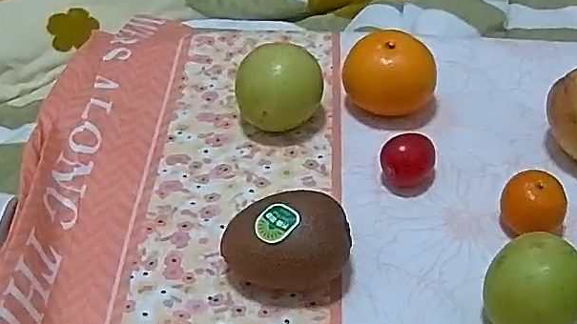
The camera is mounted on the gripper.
<question>Seen from the camera, which direction should I sweep my arm to get from the kiwi over to the green fruit @ (535,279): right or left?</question>
<answer>right</answer>
<question>Excluding the object nearer the right edge of the view, which one remains, the kiwi or the green fruit @ (535,279)?</question>
<answer>the kiwi</answer>
